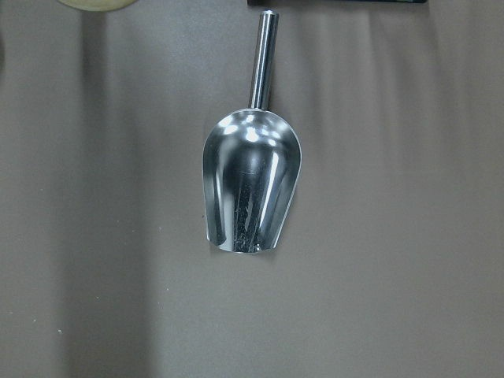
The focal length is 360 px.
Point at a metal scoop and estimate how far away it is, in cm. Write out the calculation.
Pixel: (253, 149)
Endpoints: (246, 252), (261, 16)
Apparent size = √((261 − 246)² + (252 − 16)²) = 236 px
Physical size ≈ 23.3 cm
Depth = focal length × physical size ÷ apparent size = 360 × 23.3 ÷ 236 = 35.5 cm
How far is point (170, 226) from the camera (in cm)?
38.1
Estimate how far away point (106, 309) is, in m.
0.370
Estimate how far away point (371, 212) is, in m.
0.402
